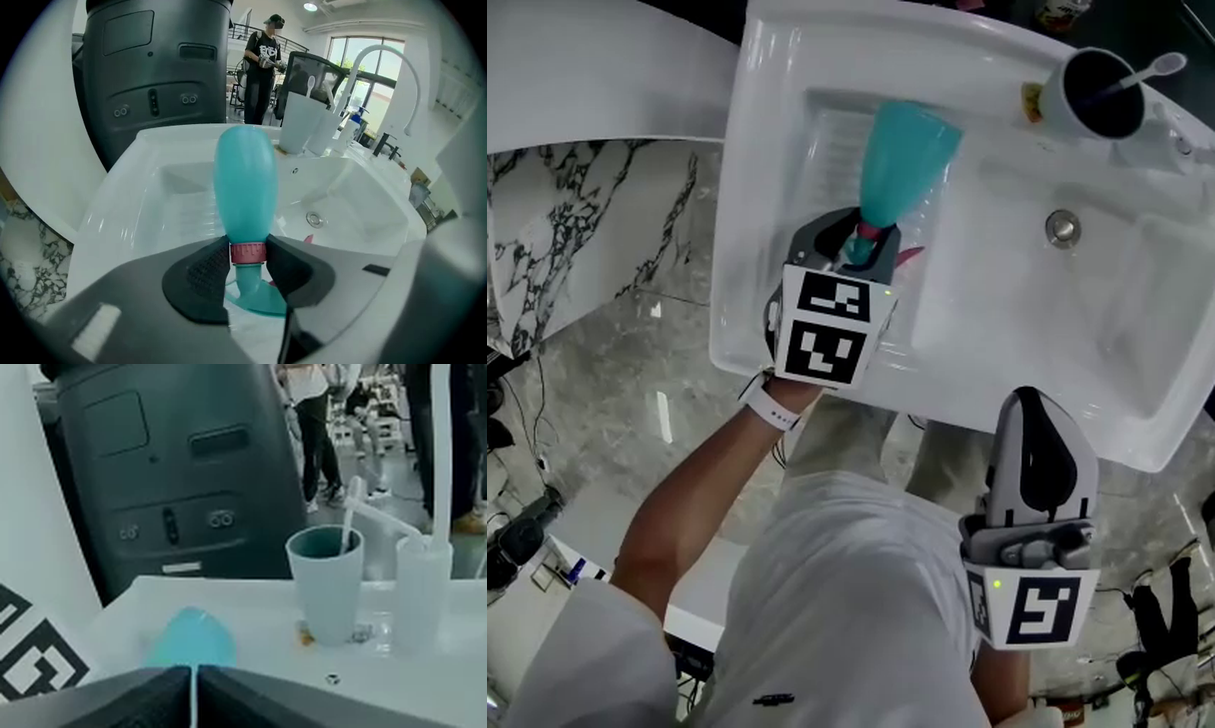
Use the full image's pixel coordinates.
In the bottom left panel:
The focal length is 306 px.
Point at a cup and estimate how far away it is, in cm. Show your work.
Location: (325, 582)
Endpoints: (296, 586), (361, 586)
Apparent span = 361 − 296 = 65 px
Physical span ≈ 6.7 cm
Distance = focal length × physical span ÷ apparent span = 306 × 6.7 ÷ 65 = 31.5 cm
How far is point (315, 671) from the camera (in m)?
0.317
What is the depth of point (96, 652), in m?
0.404
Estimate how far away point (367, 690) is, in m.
0.286
